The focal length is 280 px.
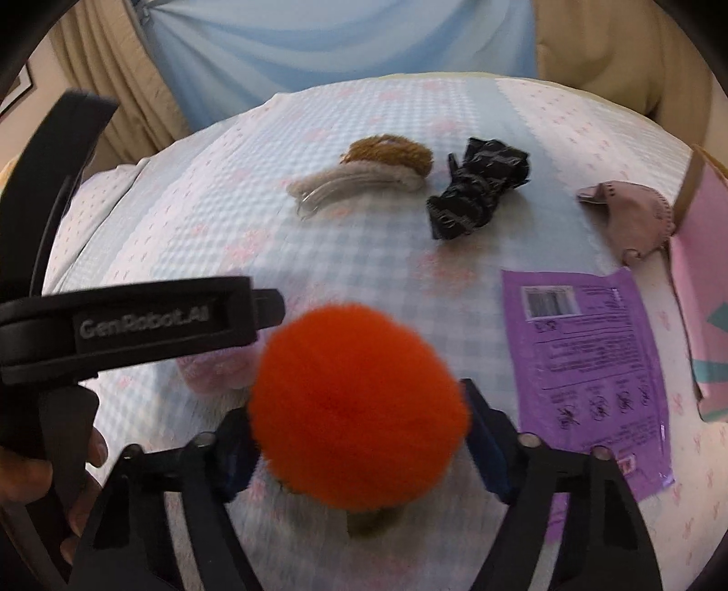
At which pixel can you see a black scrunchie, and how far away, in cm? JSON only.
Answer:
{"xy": [478, 191], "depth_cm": 16.1}

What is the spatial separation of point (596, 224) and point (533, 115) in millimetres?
231

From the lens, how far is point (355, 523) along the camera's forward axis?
0.101 m

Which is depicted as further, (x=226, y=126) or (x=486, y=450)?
(x=226, y=126)

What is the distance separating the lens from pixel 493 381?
0.125 m

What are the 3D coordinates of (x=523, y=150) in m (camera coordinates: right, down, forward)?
(0.164, -0.165, 0.221)

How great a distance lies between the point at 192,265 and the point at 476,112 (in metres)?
0.385

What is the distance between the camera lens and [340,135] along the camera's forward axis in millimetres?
300

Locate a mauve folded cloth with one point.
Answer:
[633, 218]

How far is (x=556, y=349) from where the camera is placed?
4.89 inches

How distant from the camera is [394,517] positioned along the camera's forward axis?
10.0cm

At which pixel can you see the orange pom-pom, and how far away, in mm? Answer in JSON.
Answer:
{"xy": [360, 409], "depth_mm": 74}

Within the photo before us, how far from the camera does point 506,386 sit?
122 mm

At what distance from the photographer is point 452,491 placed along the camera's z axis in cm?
10.1

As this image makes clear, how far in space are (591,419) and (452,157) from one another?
19.9 centimetres

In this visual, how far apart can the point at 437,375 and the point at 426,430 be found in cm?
1.7

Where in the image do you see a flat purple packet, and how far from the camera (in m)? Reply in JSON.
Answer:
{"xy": [587, 364], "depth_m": 0.114}

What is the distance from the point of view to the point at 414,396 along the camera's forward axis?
77 mm

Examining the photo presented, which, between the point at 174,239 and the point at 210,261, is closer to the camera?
the point at 210,261

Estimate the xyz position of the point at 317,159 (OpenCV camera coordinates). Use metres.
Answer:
(-0.053, -0.167, 0.276)

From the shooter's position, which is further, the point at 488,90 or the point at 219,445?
the point at 488,90
